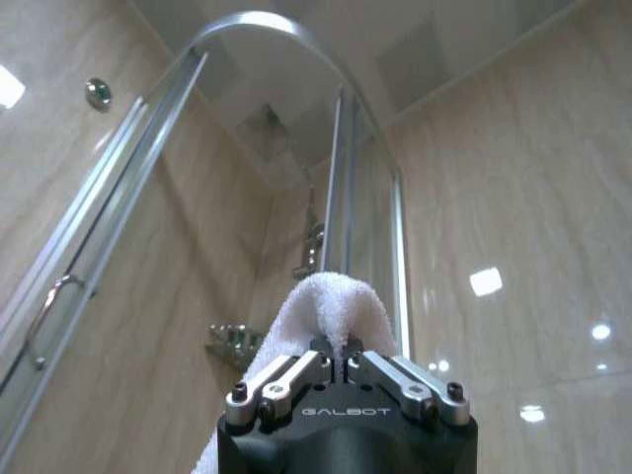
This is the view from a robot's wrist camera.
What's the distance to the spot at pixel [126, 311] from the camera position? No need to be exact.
Approximately 1.2 metres.
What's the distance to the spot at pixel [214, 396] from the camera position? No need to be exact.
Approximately 1.4 metres.
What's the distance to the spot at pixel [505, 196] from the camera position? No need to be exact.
Approximately 1.2 metres.
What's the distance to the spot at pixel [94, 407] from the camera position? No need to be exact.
Approximately 1.0 metres.
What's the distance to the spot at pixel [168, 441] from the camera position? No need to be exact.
Approximately 1.2 metres.
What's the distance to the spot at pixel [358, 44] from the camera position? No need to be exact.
Approximately 1.6 metres.
